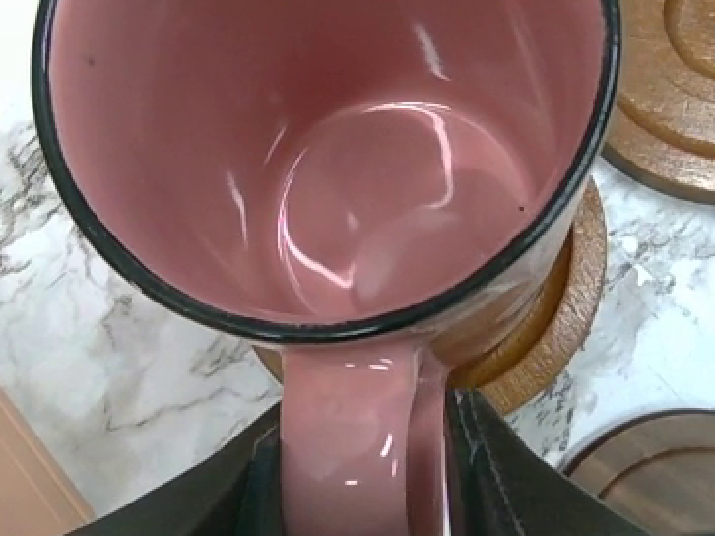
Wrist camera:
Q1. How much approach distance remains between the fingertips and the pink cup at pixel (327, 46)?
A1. 5.8 cm

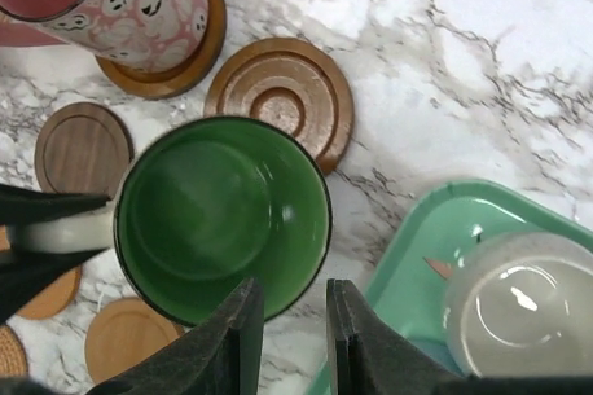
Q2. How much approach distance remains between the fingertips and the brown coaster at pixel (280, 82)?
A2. 22.2 cm

